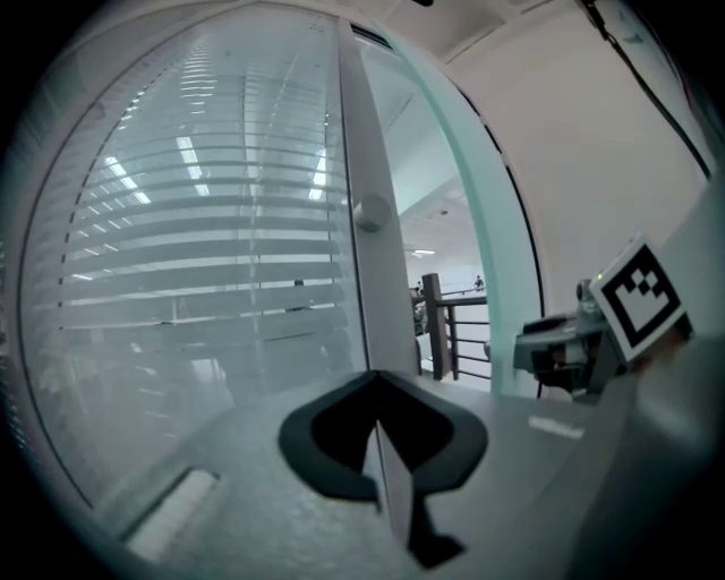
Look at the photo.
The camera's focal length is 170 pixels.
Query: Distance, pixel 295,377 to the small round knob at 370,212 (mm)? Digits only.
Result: 134
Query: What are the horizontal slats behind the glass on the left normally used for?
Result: Blocking light and giving privacy
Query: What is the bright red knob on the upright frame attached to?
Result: The knob is whitish, not red; it's on the grey frame.
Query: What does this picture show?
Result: A fisheye view of a black gripper in front of a glass panel with blinds, with a railing visible through an opening and a square black-and-white marker on the right.
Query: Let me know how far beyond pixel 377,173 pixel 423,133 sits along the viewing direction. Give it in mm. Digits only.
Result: 1333
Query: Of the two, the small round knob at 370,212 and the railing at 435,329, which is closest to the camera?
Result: small round knob
